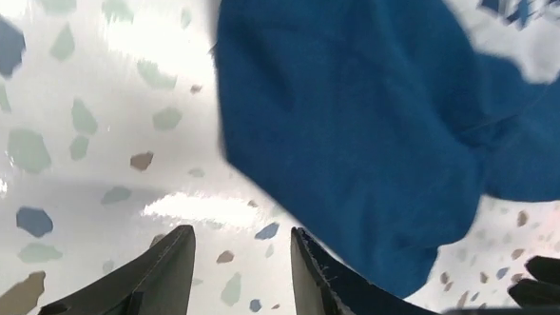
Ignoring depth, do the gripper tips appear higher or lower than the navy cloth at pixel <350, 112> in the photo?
lower
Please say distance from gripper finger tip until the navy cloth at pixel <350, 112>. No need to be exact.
11cm
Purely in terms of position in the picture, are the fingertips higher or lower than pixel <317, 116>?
lower
